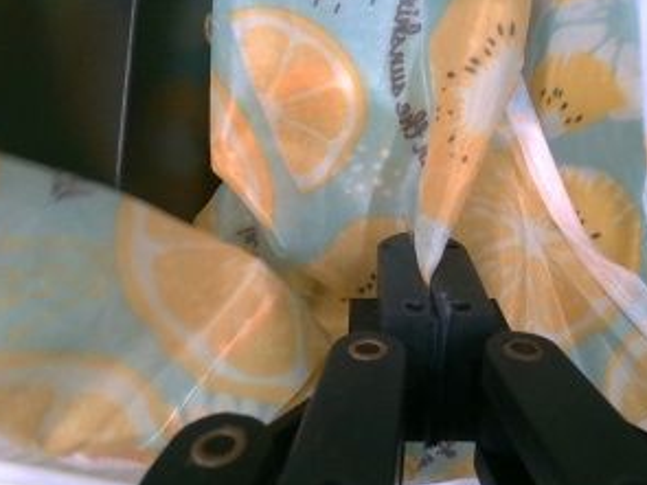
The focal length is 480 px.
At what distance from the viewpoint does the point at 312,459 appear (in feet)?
0.17

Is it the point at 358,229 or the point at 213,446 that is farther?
the point at 358,229

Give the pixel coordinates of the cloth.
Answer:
(452, 192)

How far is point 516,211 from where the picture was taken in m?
0.12

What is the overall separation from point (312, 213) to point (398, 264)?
0.03 meters

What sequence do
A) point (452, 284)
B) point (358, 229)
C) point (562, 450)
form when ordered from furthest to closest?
point (358, 229) > point (452, 284) > point (562, 450)

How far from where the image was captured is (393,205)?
11.0cm

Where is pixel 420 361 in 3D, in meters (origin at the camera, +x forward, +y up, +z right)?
(0.081, -0.020, 0.017)

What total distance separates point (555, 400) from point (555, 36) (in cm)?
11.1

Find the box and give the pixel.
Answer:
(23, 82)

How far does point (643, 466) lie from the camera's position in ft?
0.15

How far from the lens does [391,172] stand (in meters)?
0.11

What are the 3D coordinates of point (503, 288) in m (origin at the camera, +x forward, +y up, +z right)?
(0.118, -0.012, 0.046)

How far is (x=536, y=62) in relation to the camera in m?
0.13

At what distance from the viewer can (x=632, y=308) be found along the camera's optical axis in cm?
10.2

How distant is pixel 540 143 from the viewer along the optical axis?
0.12 m
